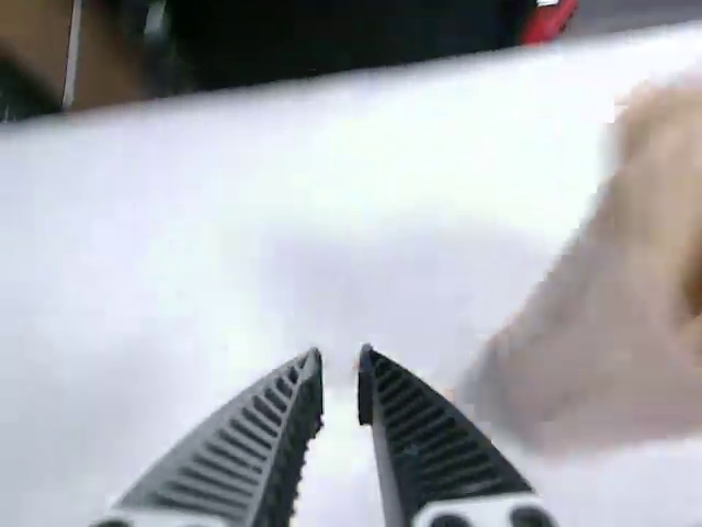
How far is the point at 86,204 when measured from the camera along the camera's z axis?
12.87 inches

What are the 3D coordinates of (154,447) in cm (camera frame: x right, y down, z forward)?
(-10.3, 9.5, 25.9)

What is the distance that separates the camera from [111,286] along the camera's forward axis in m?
0.300

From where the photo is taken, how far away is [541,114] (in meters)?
0.358

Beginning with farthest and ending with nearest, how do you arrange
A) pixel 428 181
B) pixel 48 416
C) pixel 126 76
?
pixel 126 76 → pixel 428 181 → pixel 48 416

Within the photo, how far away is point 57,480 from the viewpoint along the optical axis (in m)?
0.252

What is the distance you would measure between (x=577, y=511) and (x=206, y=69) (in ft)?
1.978

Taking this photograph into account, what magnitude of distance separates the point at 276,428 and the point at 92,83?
1.317 meters

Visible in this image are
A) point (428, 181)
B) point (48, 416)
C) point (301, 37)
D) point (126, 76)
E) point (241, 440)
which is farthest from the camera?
point (126, 76)

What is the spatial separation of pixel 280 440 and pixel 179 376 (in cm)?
19.8

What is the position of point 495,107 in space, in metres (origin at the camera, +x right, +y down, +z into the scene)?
(0.104, -0.115, 0.361)

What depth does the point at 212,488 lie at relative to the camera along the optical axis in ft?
0.275

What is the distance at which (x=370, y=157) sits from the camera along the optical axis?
0.342 meters

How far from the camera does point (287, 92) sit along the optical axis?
1.213 ft

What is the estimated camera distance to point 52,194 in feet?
1.086

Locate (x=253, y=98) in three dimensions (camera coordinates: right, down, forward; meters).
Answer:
(-0.072, -0.123, 0.368)

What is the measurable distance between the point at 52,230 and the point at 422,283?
0.781 ft

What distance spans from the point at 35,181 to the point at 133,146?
0.067m

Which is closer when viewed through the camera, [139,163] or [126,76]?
[139,163]

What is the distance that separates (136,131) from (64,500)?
238 millimetres

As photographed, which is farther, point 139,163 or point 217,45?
point 217,45

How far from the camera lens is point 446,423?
0.334ft
